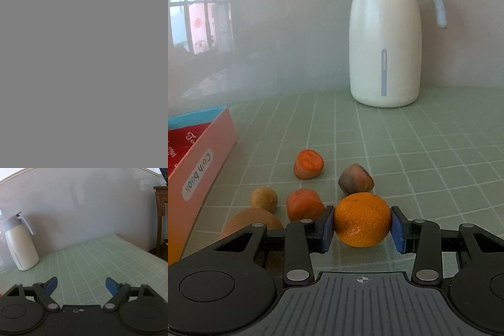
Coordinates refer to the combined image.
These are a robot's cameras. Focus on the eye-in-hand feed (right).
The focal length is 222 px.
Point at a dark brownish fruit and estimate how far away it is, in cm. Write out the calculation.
Location: (356, 182)
Edge pixels: (342, 191), (368, 173)
Span in the image = sqrt((368 - 342)^2 + (191 - 173)^2) = 32 px
Actual span: about 2.9 cm
Distance from the camera = focal length * actual span / span in the image = 222 * 2.9 / 32 = 20.1 cm
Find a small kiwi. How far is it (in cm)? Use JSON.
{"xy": [263, 198], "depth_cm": 17.9}
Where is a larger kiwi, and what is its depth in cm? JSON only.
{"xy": [252, 215], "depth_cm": 13.9}
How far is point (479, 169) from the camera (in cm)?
23.7
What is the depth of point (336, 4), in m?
0.37
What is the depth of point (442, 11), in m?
0.29
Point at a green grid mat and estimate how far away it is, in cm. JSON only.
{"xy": [452, 167], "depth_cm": 24.3}
